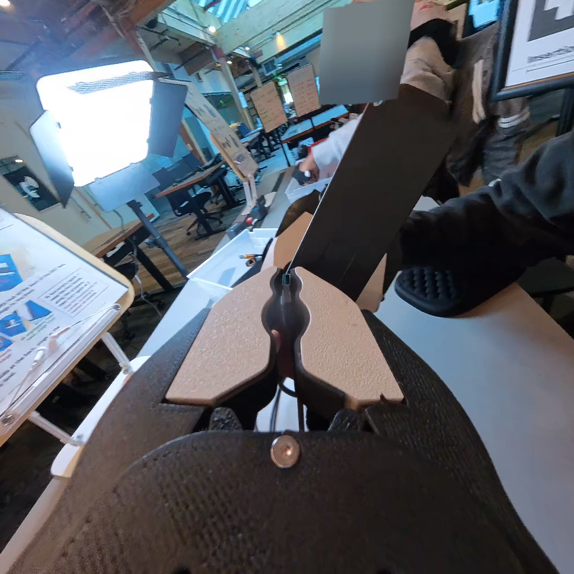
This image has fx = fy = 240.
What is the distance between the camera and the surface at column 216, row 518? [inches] 1.6 inches
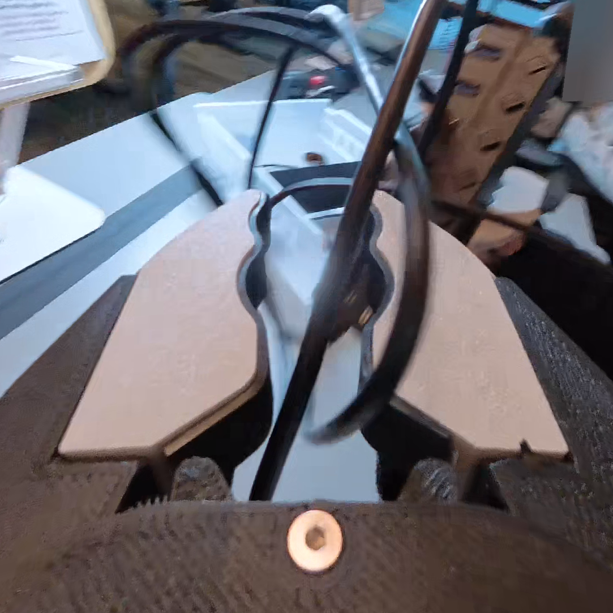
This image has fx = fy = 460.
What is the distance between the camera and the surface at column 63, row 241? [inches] 18.5 inches
